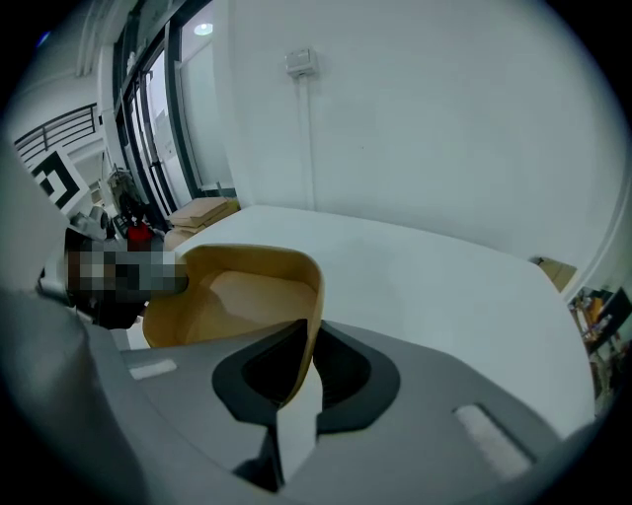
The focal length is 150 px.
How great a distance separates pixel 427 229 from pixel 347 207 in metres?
0.278

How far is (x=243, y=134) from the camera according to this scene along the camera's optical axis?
1.463ft

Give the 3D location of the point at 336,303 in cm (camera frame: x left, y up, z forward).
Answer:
(-3.5, -8.8, 23.3)

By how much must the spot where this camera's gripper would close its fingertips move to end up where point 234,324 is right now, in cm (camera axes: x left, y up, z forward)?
(7.3, -2.2, 2.3)

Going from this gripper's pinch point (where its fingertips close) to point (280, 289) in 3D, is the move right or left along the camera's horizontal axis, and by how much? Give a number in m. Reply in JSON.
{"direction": "left", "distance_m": 0.026}

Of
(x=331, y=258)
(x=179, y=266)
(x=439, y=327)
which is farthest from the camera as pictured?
(x=331, y=258)

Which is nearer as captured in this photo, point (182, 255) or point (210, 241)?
point (182, 255)

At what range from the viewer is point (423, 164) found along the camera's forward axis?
1.075 ft

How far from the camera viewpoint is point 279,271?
0.465ft

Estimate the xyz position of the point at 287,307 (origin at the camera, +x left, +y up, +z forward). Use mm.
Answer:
(25, -54, 132)

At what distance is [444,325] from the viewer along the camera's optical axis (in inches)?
6.78

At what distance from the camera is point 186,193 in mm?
1245

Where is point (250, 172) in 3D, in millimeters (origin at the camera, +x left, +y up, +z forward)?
(259, 314, 537)

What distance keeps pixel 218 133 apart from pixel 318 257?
117.3 centimetres

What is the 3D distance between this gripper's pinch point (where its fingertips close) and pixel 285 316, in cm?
3.0

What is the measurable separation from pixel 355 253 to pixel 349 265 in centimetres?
3.9

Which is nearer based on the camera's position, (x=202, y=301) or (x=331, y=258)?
(x=202, y=301)

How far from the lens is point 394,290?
0.784 feet

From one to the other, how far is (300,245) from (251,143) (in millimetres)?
451

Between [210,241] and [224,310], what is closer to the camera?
[224,310]

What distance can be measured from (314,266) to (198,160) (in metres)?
1.545

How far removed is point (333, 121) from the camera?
1.157 ft

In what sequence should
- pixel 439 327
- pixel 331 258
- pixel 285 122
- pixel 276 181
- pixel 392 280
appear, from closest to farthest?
pixel 439 327, pixel 392 280, pixel 331 258, pixel 285 122, pixel 276 181

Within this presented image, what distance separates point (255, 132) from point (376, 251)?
56.9 centimetres

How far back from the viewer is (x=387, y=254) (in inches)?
12.20

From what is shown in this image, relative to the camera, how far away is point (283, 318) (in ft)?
0.421

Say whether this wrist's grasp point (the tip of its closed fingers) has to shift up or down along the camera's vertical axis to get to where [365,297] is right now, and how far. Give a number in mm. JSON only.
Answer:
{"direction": "down", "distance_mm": 27}
